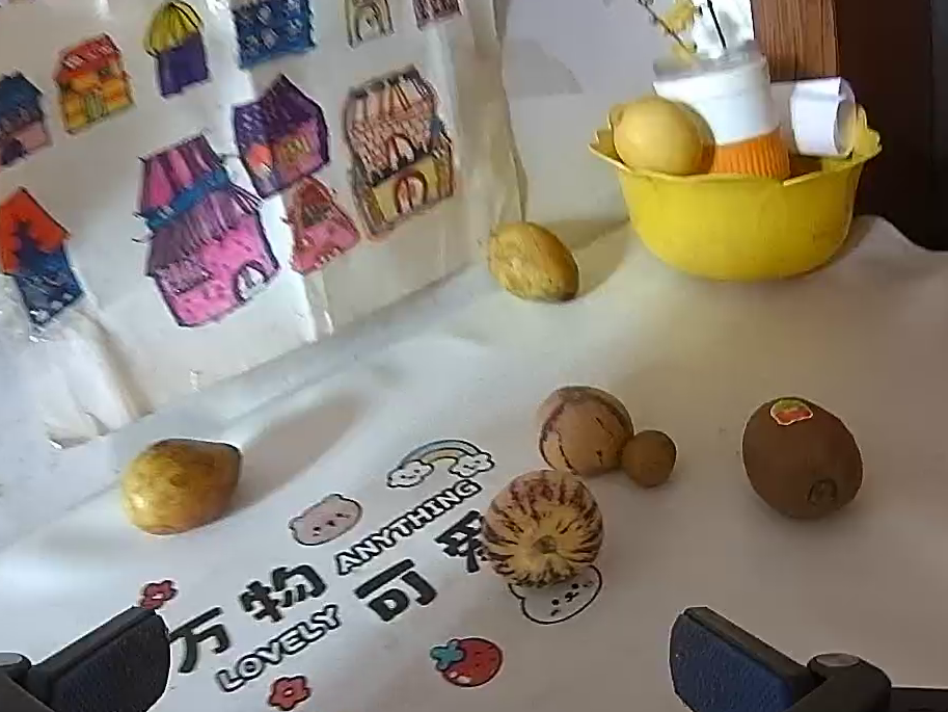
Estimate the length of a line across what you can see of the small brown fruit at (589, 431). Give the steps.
Actual size: about 4.9 cm
Opposite edges: (539, 431), (633, 431)
Apparent size = 633 - 539 = 94 px
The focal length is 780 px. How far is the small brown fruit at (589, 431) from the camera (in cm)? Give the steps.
Distance from the camera = focal length * actual size / apparent size = 780 * 4.9 / 94 = 40.7 cm
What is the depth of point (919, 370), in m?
0.401
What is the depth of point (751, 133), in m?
0.463
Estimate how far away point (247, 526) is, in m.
0.429
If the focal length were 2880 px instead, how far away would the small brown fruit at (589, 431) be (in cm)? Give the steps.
Distance from the camera = focal length * actual size / apparent size = 2880 * 4.9 / 94 = 150.1 cm
